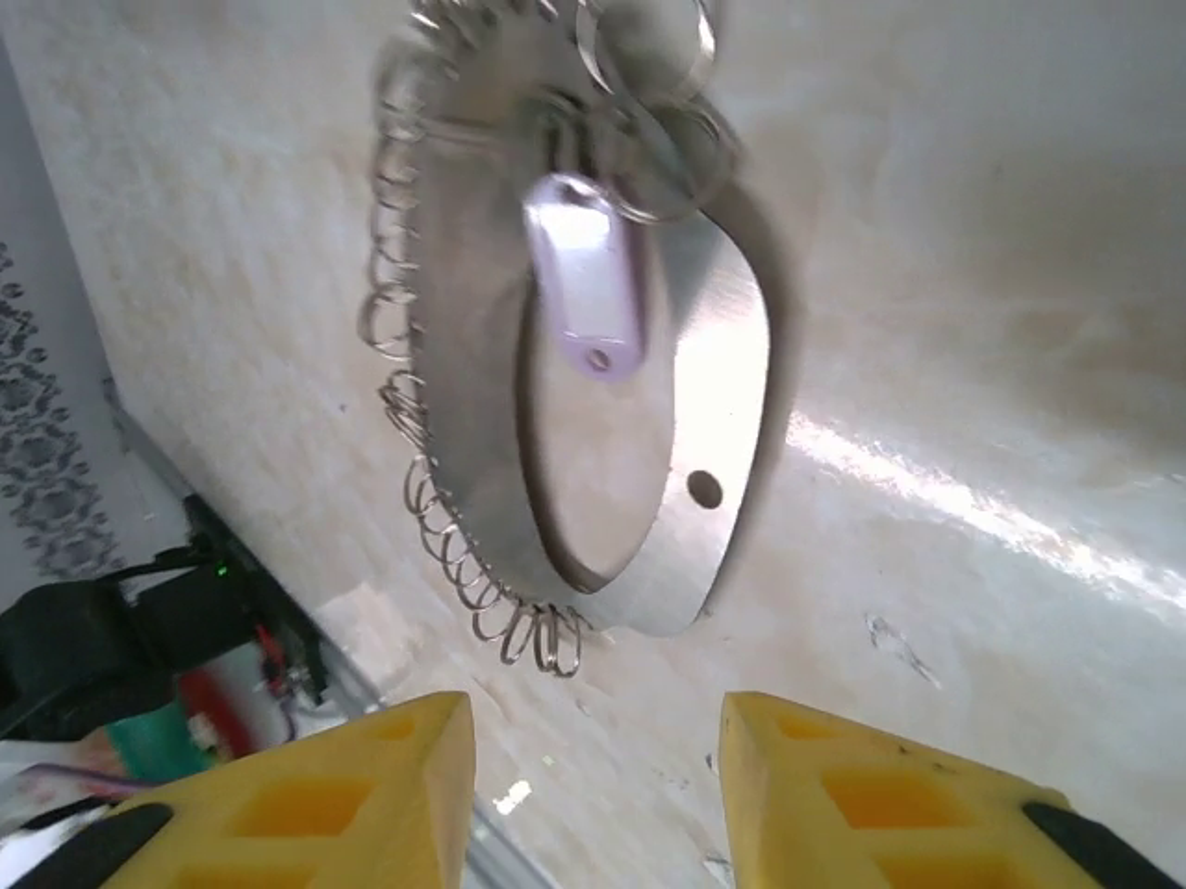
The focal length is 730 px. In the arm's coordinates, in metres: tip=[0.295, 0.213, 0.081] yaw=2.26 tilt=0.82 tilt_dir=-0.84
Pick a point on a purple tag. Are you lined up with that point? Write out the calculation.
Purple tag: at (579, 236)
Where the gripper would land if lowered vertically: (871, 520)
Gap right in the image ≈ -0.065 m
Gap up in the image ≈ 0.045 m
Image right, in the arm's axes = (cos(yaw), sin(yaw)) = (cos(2.26), sin(2.26)) = (-0.636, 0.772)
Image up, in the arm's axes = (-sin(yaw), cos(yaw)) = (-0.772, -0.636)
Move = gap right × image right + gap up × image up = -0.065 × (-0.636, 0.772) + 0.045 × (-0.772, -0.636) = (0.007, -0.079) m
Target = tip + move = (0.295, 0.213) + (0.007, -0.079) = (0.302, 0.134) m
Distance to move = √(0.007² + (-0.079)²) = 0.079 m
Lined up (within 0.02 m)? 0.079 ≥ 0.02, so no
